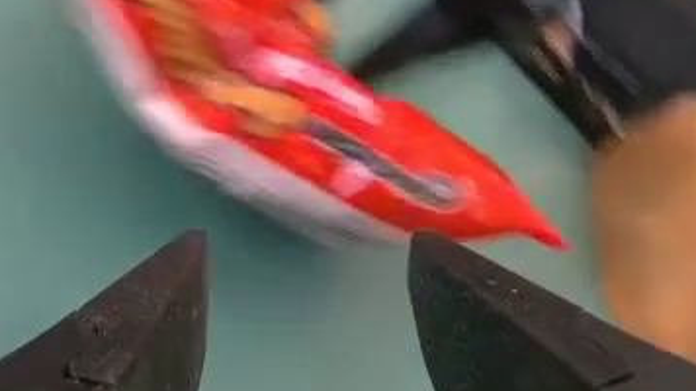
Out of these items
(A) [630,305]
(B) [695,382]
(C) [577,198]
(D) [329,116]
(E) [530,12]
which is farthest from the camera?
(C) [577,198]

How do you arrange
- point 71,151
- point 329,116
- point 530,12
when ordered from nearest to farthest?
1. point 329,116
2. point 71,151
3. point 530,12

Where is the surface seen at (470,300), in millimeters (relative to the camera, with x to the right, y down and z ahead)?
(15, 13, 87)

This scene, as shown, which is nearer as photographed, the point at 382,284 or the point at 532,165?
the point at 382,284

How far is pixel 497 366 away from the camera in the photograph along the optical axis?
0.266ft

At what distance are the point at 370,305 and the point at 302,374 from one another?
43 millimetres

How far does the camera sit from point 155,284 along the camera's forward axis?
81mm

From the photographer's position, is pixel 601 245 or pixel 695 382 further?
pixel 601 245

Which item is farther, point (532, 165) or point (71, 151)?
point (532, 165)

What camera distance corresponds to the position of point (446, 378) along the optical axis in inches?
3.77

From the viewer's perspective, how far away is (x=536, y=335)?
0.073 metres

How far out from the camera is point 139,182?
17.0 cm

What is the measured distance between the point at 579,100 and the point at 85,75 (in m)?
0.357

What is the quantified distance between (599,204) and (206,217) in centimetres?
28.3

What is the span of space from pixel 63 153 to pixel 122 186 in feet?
0.058

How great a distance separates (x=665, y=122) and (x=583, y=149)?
2.43 inches

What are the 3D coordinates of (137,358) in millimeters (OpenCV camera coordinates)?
(-22, 17, 64)

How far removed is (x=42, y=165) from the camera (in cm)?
15.0

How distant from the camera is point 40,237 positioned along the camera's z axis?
0.460ft

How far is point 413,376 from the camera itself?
206 mm

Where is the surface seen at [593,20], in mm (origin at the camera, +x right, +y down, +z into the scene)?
(67, -49, 183)

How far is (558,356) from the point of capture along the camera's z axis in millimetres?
69

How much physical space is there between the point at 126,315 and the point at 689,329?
0.298 meters
